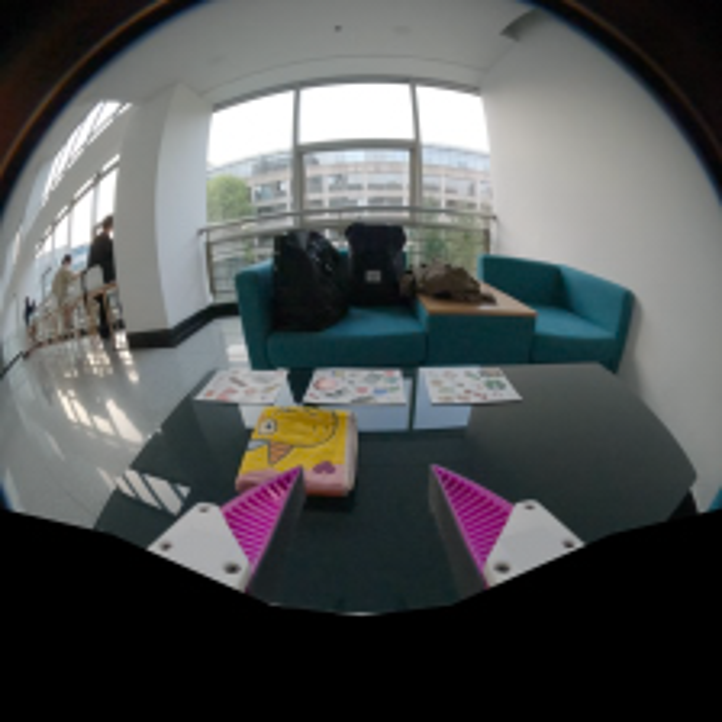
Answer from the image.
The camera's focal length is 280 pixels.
**How far is the spot at 246,543 located from the spot at 562,491, in inches? Write numbers in words.**
seventeen inches

**More than 49 inches between the camera and the spot at 333,172? Yes or no?**
yes

**Which one is deeper in the image, the spot at 575,201 or the spot at 562,491?**
the spot at 575,201

